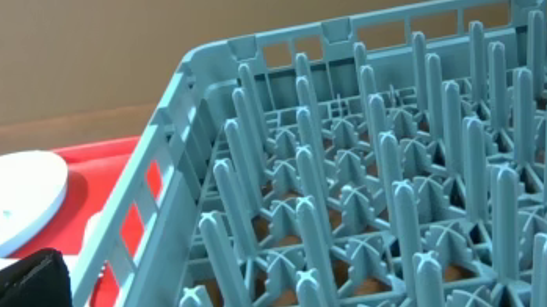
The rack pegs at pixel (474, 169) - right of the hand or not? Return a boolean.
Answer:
True
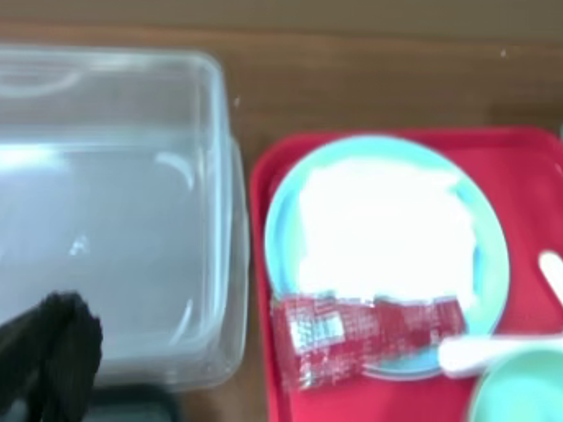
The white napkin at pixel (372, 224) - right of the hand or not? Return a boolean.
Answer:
True
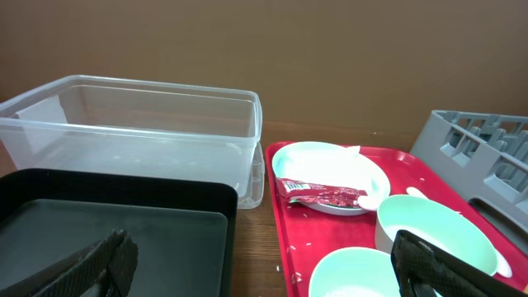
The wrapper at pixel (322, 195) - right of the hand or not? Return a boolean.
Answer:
True
